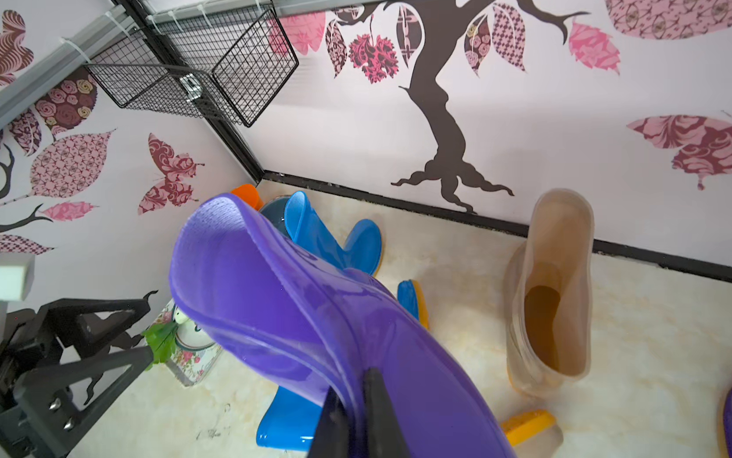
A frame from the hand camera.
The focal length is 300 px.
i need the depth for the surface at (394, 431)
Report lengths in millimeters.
70
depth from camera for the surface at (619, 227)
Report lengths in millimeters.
519
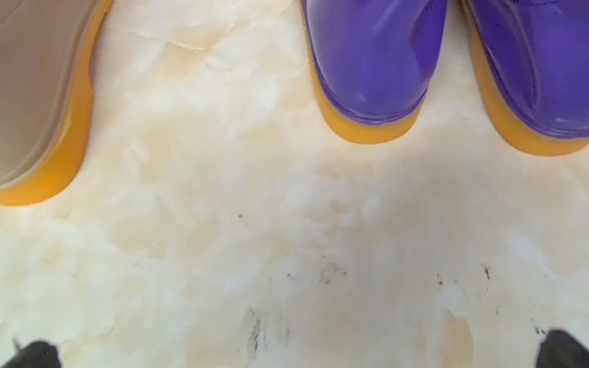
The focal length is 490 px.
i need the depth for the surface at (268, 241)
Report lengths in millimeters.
253
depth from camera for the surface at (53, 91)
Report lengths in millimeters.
239
